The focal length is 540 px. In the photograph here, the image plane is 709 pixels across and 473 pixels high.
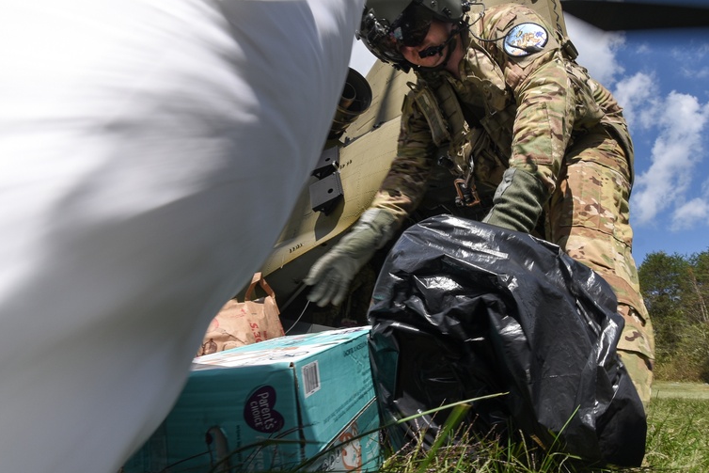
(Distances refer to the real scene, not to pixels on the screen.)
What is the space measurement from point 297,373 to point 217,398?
158mm

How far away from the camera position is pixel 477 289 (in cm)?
116

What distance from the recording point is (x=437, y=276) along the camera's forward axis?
1.19 meters

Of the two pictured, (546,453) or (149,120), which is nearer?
(149,120)

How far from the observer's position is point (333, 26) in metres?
0.52

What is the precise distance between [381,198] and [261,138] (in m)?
1.71

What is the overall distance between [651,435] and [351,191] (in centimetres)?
198

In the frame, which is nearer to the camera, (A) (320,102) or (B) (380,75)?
(A) (320,102)

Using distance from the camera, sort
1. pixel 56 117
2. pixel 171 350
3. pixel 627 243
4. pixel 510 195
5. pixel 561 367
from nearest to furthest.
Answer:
pixel 56 117
pixel 171 350
pixel 561 367
pixel 510 195
pixel 627 243

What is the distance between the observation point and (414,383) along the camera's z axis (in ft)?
4.17

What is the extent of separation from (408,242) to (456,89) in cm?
113

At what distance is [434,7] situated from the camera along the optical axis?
1.86m

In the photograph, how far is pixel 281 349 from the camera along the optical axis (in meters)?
1.27

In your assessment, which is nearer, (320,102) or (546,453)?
(320,102)

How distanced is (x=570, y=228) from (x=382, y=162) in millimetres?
1434

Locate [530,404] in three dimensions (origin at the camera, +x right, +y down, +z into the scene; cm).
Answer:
(35, 33, 109)

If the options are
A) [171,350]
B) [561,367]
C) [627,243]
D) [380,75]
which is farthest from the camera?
[380,75]

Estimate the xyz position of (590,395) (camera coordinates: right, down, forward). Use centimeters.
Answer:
(45, 30, 104)

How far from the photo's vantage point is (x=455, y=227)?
123 centimetres

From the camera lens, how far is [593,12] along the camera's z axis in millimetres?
1670

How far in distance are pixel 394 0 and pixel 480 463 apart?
143 cm

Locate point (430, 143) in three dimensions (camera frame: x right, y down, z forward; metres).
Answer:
(0.34, -0.41, 2.38)

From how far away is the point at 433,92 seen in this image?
7.38 feet
